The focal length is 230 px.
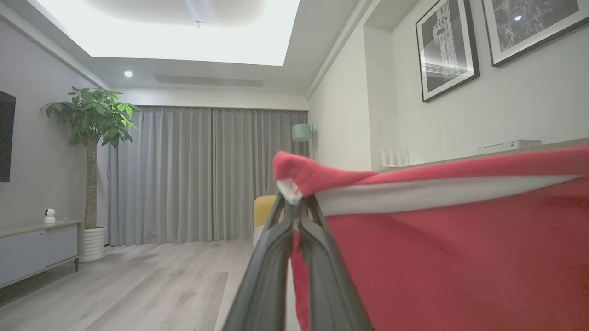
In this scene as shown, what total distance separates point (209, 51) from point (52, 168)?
2087 mm

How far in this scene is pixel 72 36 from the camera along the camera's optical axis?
2.094 m

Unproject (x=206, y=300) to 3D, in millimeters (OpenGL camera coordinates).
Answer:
(-607, -867, -1533)

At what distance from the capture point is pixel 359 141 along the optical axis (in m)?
2.040

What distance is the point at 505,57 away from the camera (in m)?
1.058

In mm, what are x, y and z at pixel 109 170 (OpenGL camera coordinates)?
(-2661, 74, -3149)

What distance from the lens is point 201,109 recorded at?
11.423ft

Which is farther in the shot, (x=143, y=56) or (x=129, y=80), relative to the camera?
(x=129, y=80)

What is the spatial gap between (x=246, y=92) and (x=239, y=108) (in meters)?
0.303

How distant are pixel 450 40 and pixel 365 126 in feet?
2.629

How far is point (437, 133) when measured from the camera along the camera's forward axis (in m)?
1.514

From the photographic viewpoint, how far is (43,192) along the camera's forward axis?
2.039 m

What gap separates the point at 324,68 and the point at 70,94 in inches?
114.95

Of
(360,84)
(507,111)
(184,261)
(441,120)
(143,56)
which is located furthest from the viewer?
(143,56)

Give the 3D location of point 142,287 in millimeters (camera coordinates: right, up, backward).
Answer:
(-1208, -888, -1737)

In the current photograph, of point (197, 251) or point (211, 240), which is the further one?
point (211, 240)

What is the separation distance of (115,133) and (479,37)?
10.964ft

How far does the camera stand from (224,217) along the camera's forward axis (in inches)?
134.68

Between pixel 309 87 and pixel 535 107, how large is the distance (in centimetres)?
287.1

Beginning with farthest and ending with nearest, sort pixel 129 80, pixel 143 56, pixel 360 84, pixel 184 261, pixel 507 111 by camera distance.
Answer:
pixel 129 80, pixel 143 56, pixel 184 261, pixel 360 84, pixel 507 111

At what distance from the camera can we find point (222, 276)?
1.956 metres

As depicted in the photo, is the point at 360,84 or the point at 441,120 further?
the point at 360,84

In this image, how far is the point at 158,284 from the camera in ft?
5.899
